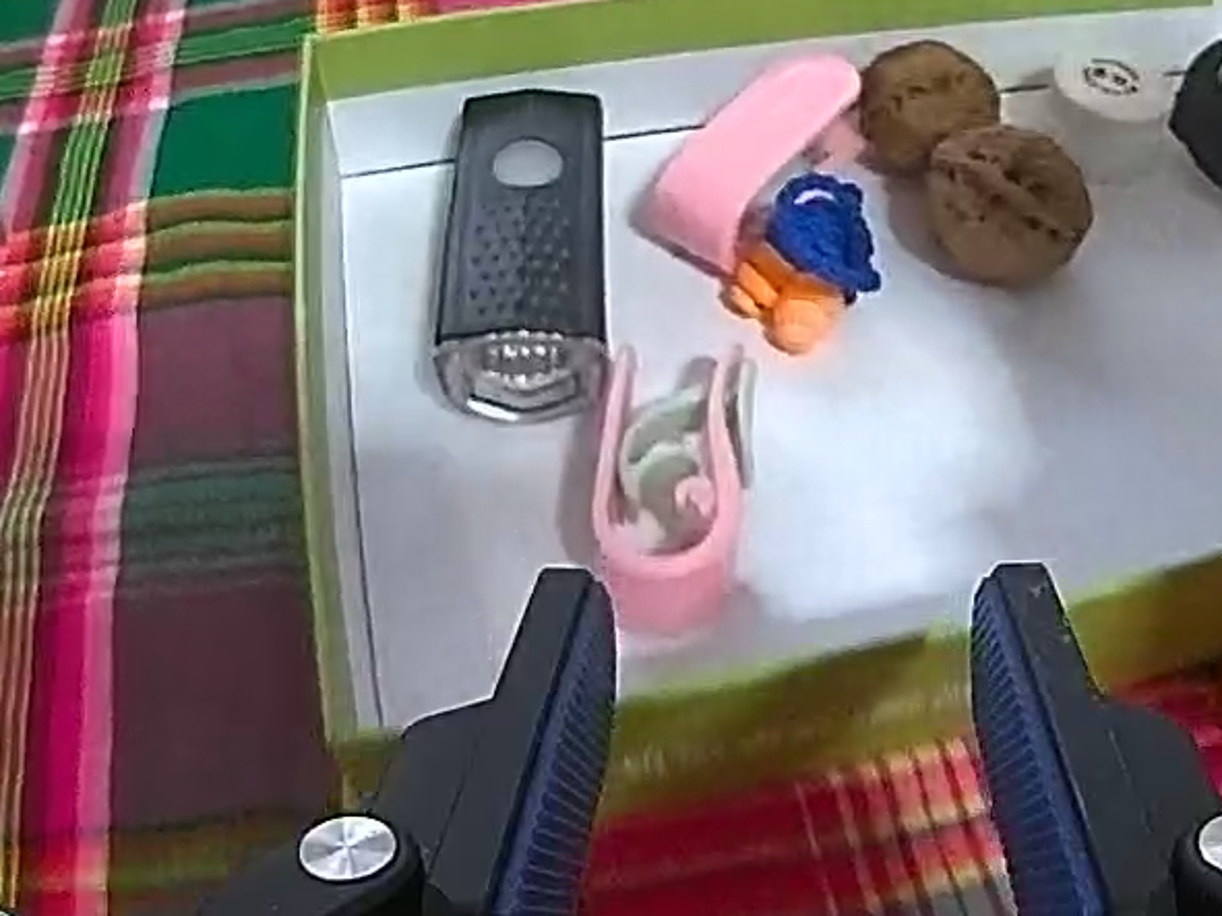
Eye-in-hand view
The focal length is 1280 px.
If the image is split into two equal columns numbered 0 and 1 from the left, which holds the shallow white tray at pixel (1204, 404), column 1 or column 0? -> Column 1
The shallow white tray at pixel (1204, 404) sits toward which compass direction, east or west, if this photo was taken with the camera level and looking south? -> West
